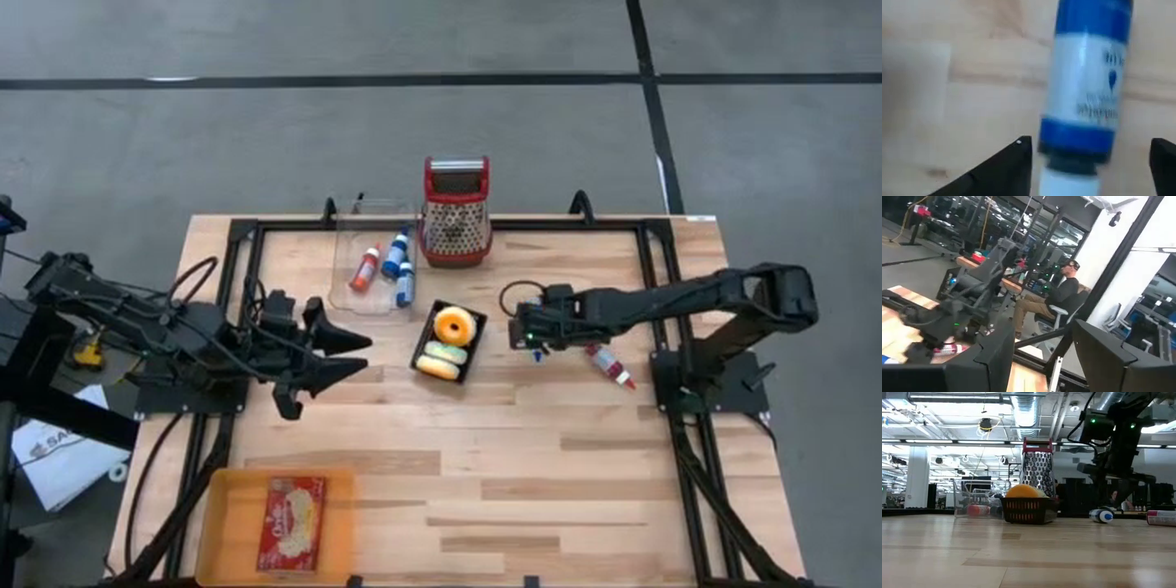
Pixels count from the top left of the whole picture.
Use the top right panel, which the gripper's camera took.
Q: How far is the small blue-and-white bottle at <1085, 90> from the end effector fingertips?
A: 0.022 meters
